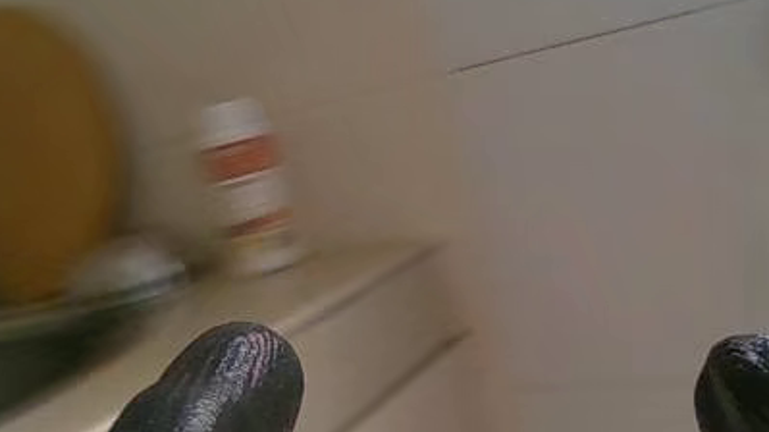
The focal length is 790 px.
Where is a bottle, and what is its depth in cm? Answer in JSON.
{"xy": [239, 149], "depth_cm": 63.6}
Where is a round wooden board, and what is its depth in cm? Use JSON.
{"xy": [20, 110], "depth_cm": 79.2}
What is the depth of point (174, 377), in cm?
8.3
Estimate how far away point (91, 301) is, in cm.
69.1
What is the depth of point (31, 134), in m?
0.787
